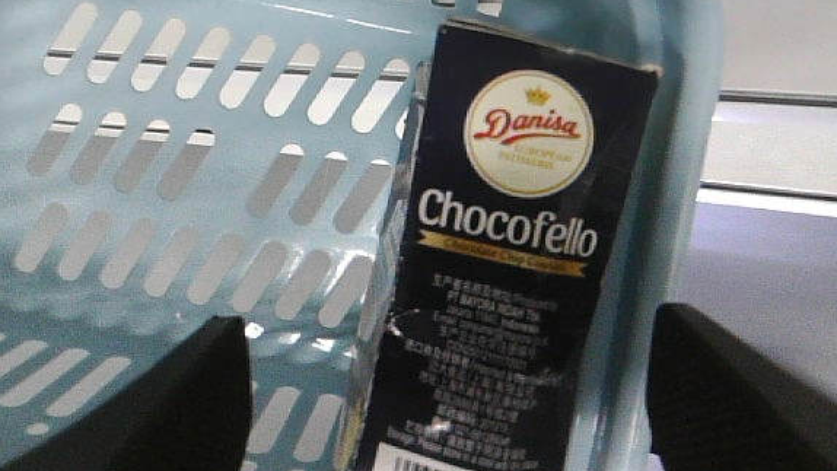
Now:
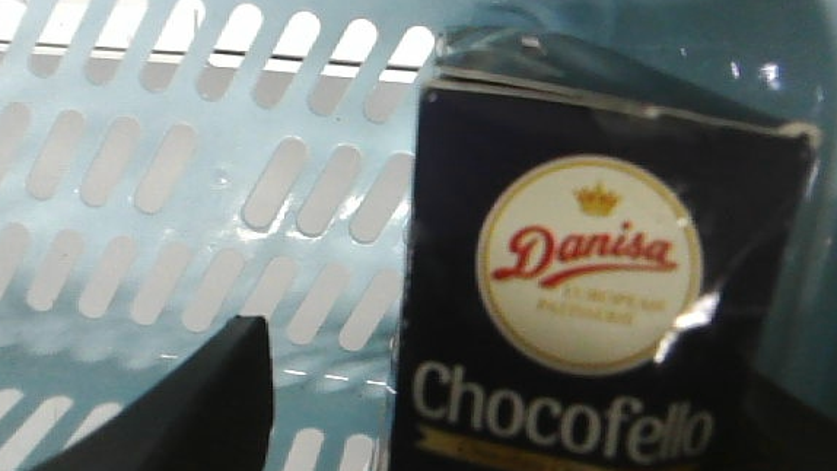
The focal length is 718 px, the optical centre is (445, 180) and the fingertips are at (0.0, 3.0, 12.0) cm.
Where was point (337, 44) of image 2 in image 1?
[333, 69]
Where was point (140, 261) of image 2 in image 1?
[157, 241]
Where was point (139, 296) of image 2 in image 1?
[152, 271]
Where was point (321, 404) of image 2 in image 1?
[299, 370]
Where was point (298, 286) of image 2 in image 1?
[286, 268]
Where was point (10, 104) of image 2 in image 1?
[66, 104]
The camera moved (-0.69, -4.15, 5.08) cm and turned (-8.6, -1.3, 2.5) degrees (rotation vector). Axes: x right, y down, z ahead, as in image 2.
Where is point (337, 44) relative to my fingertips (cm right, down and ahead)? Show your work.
In image 1: (333, 69)
Lens distortion: small
With the camera's turn undone = (333, 69) rotated by (8.6, 1.3, -2.5) degrees = (339, -39)
Disparity in y = -39 - 44 = -83 px
Pixels from centre = -39 - 180 = -219 px
Depth = (focal length * move down - pixels from centre * move ahead) / disparity = (718 * (-4.15) - (-219) * 5.08) / (-83) = (-2979.7 - (-1112.52)) / (-83) = -1867.18 / (-83) = 22.5 cm
Right of the camera = (x - centre x) * depth / focal length = (337 - 445) * 22.5 / 718 = -3.4 cm
Down from the camera = (y - centre y) * depth / focal length = (44 - 180) * 22.5 / 718 = -4.3 cm
From the fingertips = (right, down, depth) - fingertips = (-3.4, -4.3, 22.5) - (0.0, 3.0, 12.0) = (-3.4, -7.3, 10.5) cm
Between the fingers? no
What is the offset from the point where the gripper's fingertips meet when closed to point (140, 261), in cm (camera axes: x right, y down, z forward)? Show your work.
In image 1: (157, 241)
Lens distortion: small
With the camera's turn undone = (157, 241) rotated by (8.6, 1.3, -2.5) degrees = (177, 145)
Disparity in y = 145 - 261 = -116 px
Pixels from centre = 145 - 180 = -35 px
Depth = (focal length * move down - pixels from centre * move ahead) / disparity = (718 * (-4.15) - (-35) * 5.08) / (-116) = (-2979.7 - (-177.8)) / (-116) = -2801.9 / (-116) = 24.2 cm
Right of the camera = (x - centre x) * depth / focal length = (140 - 445) * 24.2 / 718 = -10.3 cm
Down from the camera = (y - centre y) * depth / focal length = (261 - 180) * 24.2 / 718 = 2.7 cm
From the fingertips = (right, down, depth) - fingertips = (-10.3, 2.7, 24.2) - (0.0, 3.0, 12.0) = (-10.3, -0.3, 12.2) cm
Between the fingers? no
